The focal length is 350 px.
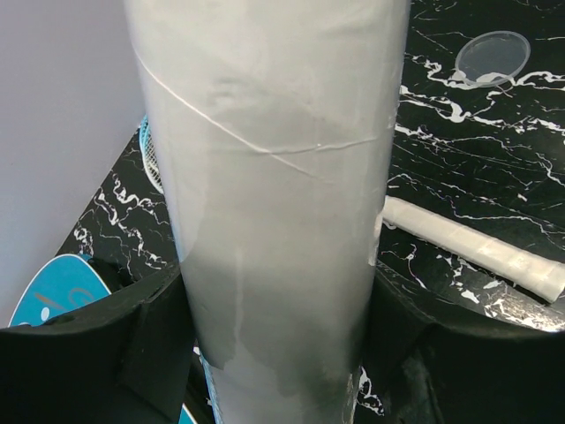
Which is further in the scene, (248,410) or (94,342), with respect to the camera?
(248,410)

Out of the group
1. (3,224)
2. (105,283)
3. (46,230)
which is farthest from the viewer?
(46,230)

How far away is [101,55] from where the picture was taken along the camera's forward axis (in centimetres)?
56.1

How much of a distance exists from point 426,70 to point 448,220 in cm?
19.3

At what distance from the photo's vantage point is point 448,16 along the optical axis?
1.330 ft

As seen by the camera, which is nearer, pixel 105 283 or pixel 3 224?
pixel 105 283

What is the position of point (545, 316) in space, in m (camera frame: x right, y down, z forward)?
(0.204, 0.079, 0.266)

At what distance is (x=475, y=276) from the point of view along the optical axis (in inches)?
11.76

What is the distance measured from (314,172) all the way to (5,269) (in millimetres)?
719

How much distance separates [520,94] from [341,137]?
0.360 metres

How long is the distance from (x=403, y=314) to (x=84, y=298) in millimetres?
554

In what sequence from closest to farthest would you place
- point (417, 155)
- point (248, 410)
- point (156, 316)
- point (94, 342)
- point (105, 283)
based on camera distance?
point (94, 342)
point (156, 316)
point (248, 410)
point (417, 155)
point (105, 283)

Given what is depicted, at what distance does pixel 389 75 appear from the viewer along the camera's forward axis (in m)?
0.070

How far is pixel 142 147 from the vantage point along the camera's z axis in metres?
0.608

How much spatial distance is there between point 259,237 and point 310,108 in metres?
0.030

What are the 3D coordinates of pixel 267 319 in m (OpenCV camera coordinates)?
(-0.004, 0.027, 0.090)

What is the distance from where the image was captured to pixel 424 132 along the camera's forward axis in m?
0.369

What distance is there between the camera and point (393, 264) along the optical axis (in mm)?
336

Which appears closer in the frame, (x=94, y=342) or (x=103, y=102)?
(x=94, y=342)

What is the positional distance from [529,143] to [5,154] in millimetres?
687

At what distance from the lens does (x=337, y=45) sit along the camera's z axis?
61 mm

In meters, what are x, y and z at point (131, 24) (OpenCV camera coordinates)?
(-0.031, -0.038, 0.068)

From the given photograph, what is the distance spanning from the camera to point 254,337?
9.4cm
